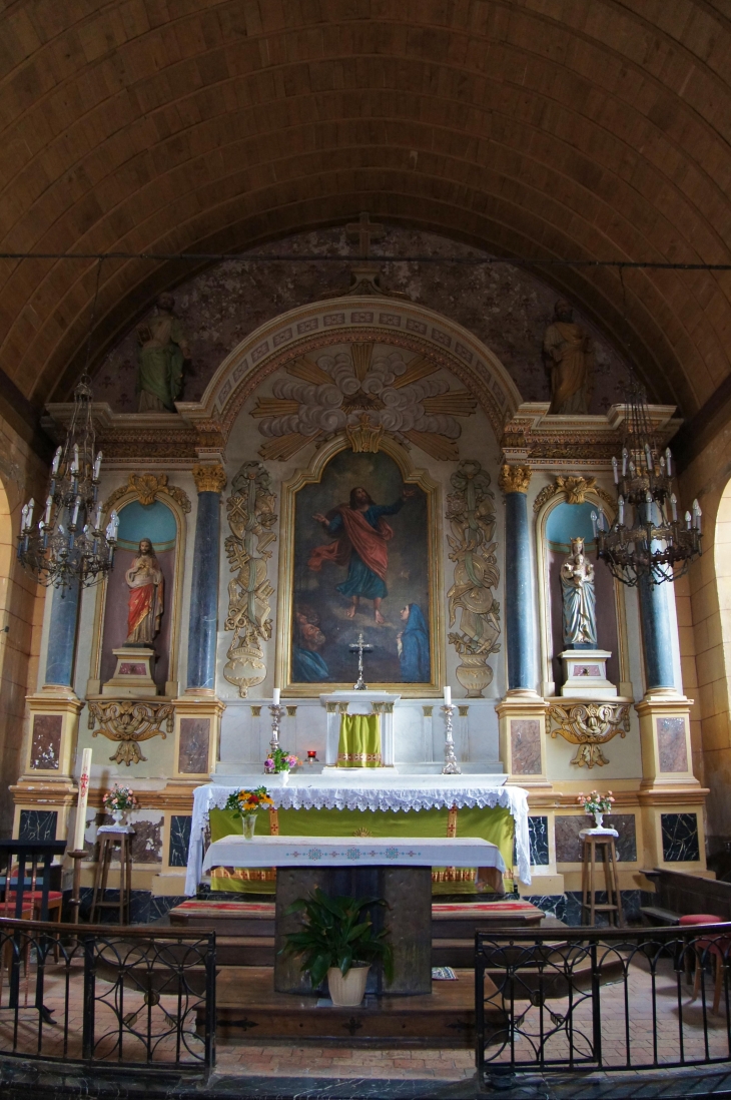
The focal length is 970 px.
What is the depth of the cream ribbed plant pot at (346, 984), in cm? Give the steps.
Opposite edges: (327, 979), (367, 979)
Real size ~ 24.7 cm
Apparent size = 367 - 327 = 40 px
Depth = focal length * real size / apparent size = 970 * 24.7 / 40 = 599.0 cm
